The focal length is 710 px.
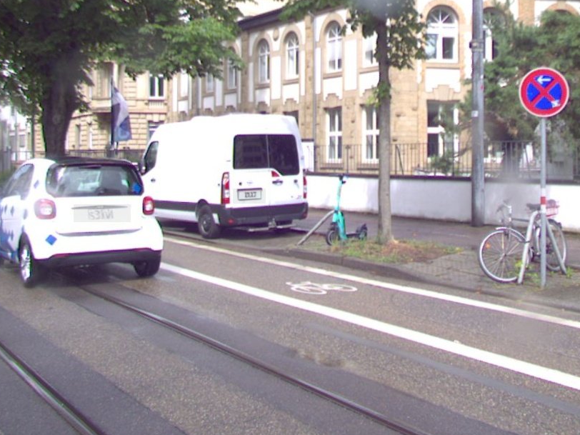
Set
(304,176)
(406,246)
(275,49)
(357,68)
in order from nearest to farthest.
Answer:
(406,246) → (304,176) → (357,68) → (275,49)

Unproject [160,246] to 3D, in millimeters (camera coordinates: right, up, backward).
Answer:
(-1433, -297, -8119)

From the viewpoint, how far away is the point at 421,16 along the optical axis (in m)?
10.7

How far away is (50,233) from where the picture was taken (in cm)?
778

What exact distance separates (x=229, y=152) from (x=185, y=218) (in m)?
5.48

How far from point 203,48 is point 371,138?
9174mm

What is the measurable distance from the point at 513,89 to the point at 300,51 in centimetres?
1360

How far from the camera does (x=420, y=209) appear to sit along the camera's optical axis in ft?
53.8

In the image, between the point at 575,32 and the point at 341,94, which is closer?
the point at 575,32

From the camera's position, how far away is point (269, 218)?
14.4 meters

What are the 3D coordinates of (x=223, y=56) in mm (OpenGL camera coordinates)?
(-2143, 5129, -23064)

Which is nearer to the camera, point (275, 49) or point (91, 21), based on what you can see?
point (91, 21)

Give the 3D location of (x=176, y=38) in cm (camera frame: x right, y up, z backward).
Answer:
(-376, 583, -2362)

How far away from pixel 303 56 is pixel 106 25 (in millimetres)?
9058

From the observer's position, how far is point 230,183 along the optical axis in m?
13.9

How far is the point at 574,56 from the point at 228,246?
11.4 m

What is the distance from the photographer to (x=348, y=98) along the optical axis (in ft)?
92.1

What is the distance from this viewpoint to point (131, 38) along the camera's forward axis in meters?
22.5

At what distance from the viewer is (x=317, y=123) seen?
30.0m

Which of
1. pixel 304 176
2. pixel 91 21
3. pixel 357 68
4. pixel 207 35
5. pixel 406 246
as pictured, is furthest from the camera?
pixel 357 68

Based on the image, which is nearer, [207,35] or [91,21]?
[207,35]

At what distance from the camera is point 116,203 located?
25.8 ft

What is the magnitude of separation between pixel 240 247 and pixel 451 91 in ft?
48.3
